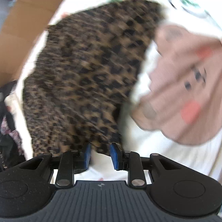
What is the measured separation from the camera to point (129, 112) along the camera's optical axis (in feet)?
0.736

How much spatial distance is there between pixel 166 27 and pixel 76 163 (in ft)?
0.835

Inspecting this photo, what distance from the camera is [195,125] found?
0.164 metres

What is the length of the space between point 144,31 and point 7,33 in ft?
2.152

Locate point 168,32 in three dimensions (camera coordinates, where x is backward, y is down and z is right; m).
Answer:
(-0.182, -0.143, 0.107)

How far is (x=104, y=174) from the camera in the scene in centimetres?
24.5

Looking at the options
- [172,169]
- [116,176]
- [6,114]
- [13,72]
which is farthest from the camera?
[13,72]

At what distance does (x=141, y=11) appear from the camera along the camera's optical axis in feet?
0.624

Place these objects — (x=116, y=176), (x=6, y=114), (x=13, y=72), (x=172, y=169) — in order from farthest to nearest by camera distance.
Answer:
1. (x=13, y=72)
2. (x=6, y=114)
3. (x=116, y=176)
4. (x=172, y=169)

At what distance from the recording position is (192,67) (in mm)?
167

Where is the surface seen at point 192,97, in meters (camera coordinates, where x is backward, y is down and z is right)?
(-0.168, -0.022, 0.128)

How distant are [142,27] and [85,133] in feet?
0.789

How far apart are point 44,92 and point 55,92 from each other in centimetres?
5.3

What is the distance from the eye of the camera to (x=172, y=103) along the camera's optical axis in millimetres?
185

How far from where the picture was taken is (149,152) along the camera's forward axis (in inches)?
7.87

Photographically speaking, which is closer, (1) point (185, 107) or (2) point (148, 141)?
(1) point (185, 107)

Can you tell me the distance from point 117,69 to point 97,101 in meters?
0.069

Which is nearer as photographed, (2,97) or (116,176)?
(116,176)

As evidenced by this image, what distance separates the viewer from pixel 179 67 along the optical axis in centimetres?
17.7

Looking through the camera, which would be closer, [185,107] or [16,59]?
[185,107]

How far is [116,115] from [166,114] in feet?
0.297

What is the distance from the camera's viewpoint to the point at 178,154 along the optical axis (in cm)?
17.5

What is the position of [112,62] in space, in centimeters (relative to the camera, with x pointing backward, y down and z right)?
(-23.0, -9.1, 0.3)
